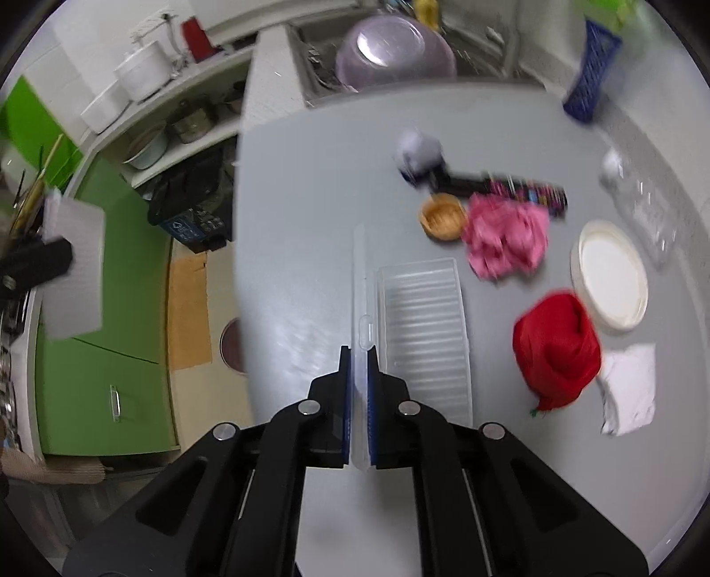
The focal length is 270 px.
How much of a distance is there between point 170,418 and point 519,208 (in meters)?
1.42

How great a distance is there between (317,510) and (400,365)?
119 mm

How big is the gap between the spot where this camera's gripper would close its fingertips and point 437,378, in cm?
6.4

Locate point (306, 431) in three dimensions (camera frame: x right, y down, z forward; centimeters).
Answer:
(-1.4, 4.1, 7.0)

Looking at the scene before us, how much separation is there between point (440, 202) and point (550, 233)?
0.10 metres

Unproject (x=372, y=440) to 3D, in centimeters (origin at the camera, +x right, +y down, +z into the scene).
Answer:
(0.5, 4.4, 7.0)

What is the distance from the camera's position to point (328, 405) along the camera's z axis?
81mm

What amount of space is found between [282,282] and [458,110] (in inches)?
11.01

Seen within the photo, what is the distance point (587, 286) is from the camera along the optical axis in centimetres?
15.8

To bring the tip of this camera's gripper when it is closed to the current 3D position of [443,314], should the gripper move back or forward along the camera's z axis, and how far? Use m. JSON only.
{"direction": "forward", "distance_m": 0.047}

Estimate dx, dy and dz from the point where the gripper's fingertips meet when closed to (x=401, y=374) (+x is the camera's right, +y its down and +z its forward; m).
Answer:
(0.028, 0.018, 0.037)

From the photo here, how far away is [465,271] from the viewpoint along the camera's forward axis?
187mm

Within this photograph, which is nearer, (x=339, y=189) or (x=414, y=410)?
(x=414, y=410)

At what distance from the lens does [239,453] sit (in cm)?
6.1

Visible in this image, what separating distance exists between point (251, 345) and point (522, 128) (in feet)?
1.20

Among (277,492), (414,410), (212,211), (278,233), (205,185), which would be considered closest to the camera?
(277,492)

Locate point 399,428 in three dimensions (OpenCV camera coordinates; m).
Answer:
(0.013, 0.042, 0.074)

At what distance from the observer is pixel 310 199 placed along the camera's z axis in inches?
9.01

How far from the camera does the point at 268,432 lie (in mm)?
65

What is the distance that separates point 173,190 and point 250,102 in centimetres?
93.2

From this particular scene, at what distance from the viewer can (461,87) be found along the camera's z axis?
281mm

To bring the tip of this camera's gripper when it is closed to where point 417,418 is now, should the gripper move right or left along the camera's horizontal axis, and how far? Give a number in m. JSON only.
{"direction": "right", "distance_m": 0.017}

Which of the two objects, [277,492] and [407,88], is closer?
[277,492]

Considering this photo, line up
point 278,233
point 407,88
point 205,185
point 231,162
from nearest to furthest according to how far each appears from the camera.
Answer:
point 278,233
point 407,88
point 205,185
point 231,162

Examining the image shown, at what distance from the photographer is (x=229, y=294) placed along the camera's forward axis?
1162mm

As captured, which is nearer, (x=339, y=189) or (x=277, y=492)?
(x=277, y=492)

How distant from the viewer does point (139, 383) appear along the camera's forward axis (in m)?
0.83
